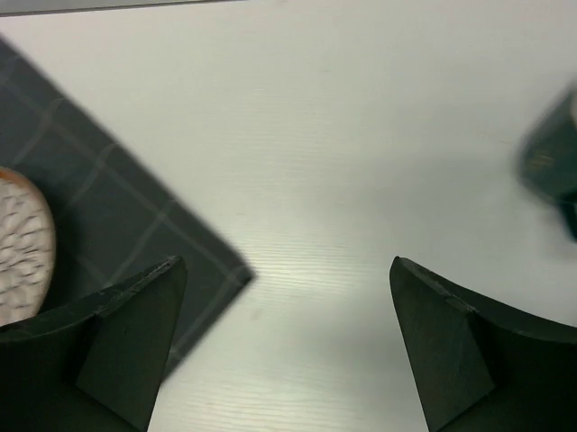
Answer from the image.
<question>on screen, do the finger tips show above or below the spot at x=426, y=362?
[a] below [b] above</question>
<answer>b</answer>
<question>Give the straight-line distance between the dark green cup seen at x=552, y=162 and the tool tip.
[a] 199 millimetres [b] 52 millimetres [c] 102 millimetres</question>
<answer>a</answer>
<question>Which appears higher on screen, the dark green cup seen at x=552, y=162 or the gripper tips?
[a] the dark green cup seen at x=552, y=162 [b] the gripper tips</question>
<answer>a</answer>
